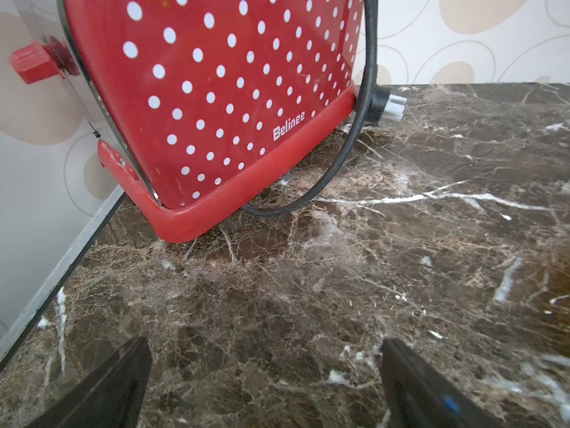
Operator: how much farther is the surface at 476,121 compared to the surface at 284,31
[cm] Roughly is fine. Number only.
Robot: 13
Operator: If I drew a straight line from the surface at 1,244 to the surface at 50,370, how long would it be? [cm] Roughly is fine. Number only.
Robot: 13
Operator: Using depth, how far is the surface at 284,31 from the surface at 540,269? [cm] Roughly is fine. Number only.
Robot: 24
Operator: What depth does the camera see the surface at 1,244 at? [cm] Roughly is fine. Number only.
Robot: 19
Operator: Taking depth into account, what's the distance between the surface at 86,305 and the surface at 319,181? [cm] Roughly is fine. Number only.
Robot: 21
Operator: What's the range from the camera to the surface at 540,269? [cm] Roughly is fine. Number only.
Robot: 19
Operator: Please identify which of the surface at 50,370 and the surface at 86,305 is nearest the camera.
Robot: surface at 50,370
